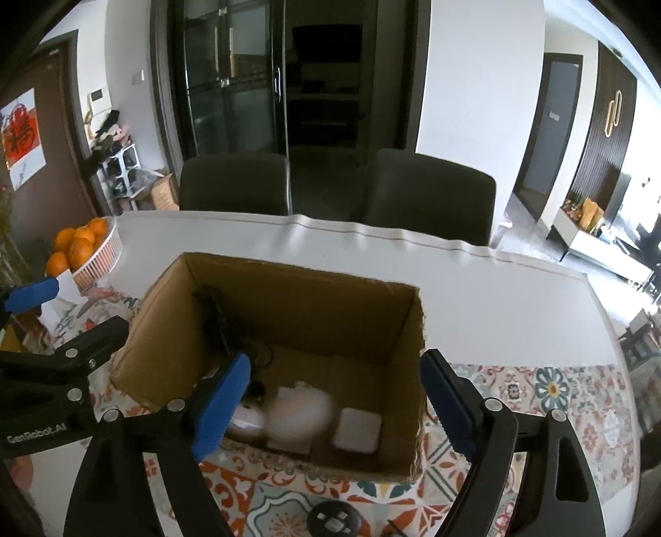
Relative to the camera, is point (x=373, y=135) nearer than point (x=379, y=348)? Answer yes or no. No
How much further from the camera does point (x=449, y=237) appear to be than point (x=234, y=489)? Approximately 457 mm
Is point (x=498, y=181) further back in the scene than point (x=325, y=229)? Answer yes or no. Yes
